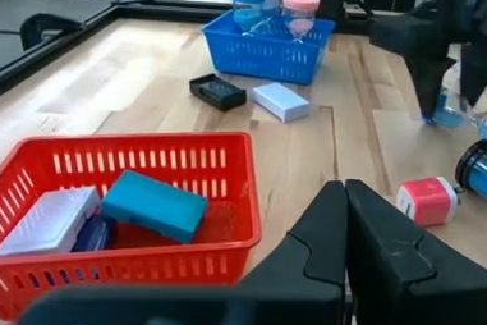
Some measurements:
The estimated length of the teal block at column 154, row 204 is 63 millimetres.
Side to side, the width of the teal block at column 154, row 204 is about 34 millimetres.
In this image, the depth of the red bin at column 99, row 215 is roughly 265 millimetres.
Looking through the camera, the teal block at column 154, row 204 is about 271 millimetres away.
